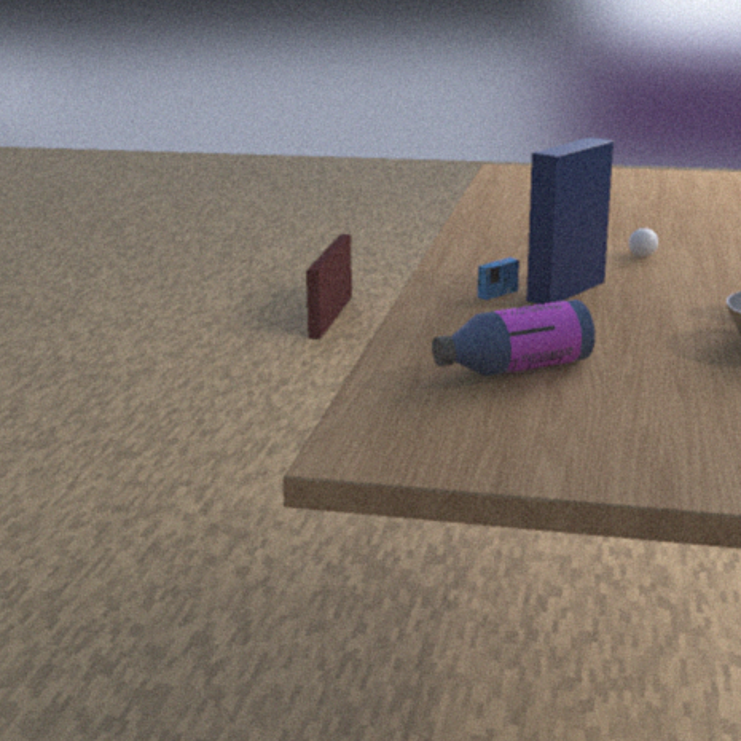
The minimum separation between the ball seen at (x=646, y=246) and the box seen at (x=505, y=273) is 22.0 centimeters.
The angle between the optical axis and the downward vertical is 69°.
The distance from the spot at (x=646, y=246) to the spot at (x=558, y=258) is 23.7 centimeters.
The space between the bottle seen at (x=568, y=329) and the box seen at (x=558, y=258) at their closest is 14.3 centimeters.
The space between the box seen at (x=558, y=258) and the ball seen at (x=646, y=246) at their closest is 11.7 centimeters.
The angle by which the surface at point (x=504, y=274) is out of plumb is 0°.
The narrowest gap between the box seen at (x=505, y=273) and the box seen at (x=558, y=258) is 3.1 centimeters.
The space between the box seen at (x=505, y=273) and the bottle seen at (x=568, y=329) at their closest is 18.3 centimeters.
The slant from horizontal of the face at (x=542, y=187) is 90°.
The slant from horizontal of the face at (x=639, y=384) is 0°.
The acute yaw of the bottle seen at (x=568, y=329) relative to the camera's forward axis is 69°.
